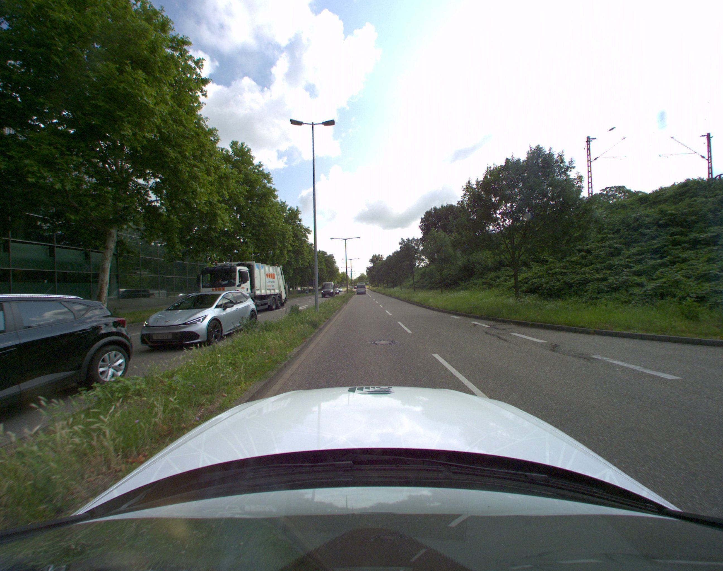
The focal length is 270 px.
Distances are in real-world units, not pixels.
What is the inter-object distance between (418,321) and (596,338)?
604 cm

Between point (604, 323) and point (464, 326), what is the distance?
436 cm

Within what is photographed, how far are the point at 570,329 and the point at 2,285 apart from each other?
76153mm

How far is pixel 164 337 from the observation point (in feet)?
18.7

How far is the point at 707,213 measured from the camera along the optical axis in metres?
14.6

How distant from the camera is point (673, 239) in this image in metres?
13.9

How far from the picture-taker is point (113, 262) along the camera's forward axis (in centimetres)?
3343

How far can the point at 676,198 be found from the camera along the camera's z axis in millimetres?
17079

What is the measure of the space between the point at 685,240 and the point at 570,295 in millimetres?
5660

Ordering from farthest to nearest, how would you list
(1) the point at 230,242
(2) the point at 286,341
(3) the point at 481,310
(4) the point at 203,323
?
(1) the point at 230,242
(3) the point at 481,310
(4) the point at 203,323
(2) the point at 286,341

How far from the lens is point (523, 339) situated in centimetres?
771

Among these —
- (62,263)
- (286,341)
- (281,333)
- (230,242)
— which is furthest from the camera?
(62,263)

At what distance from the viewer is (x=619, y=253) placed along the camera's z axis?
1493 centimetres

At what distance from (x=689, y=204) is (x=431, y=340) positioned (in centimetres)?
1886

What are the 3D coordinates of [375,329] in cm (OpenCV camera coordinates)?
(34, 165, 999)

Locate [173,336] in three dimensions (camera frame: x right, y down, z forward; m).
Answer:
(-4.25, 1.13, 5.95)

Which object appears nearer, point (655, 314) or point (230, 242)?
point (655, 314)

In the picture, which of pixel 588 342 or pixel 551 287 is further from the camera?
pixel 551 287

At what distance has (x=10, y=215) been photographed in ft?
43.1

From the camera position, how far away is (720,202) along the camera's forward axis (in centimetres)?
1449

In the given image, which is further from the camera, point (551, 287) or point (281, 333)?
point (551, 287)

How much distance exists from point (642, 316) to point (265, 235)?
93.7 ft

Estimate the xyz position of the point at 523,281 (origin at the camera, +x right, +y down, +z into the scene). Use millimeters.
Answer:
(10928, -146, 18800)
